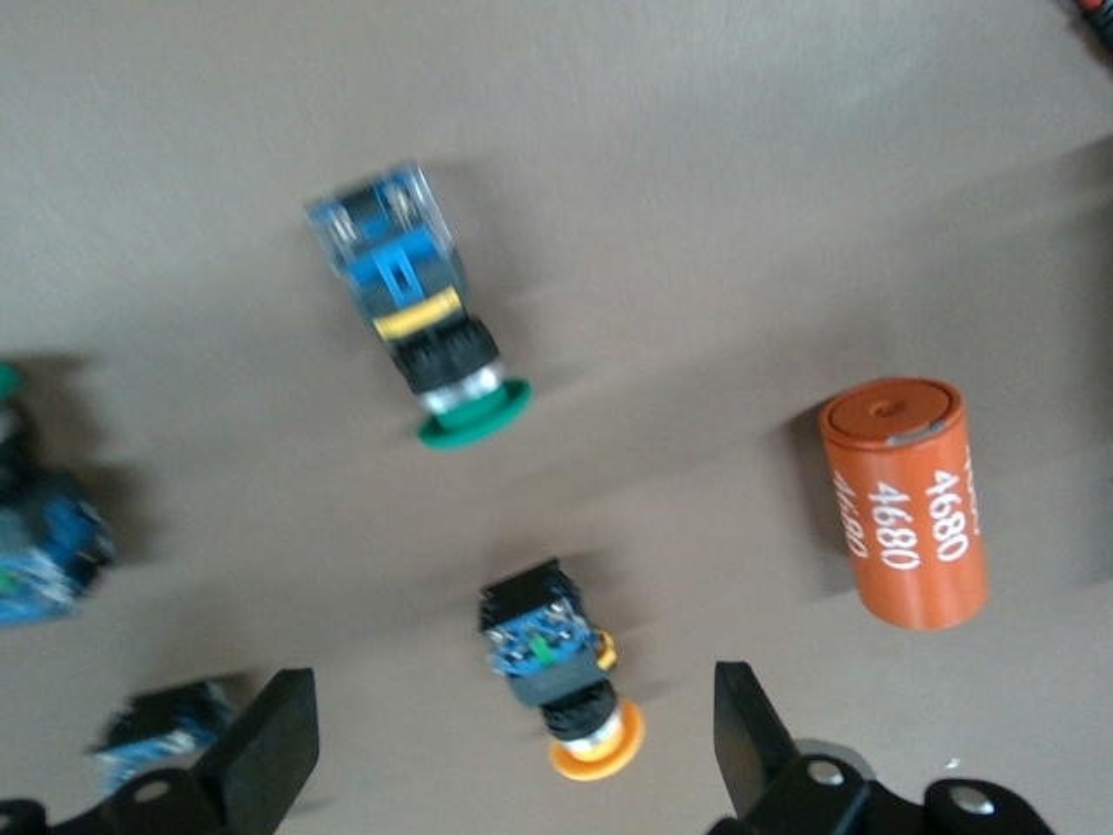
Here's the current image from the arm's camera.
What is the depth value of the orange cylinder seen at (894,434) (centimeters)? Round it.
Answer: Looks like 21 cm.
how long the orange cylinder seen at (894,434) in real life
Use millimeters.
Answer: Probably 89 mm.
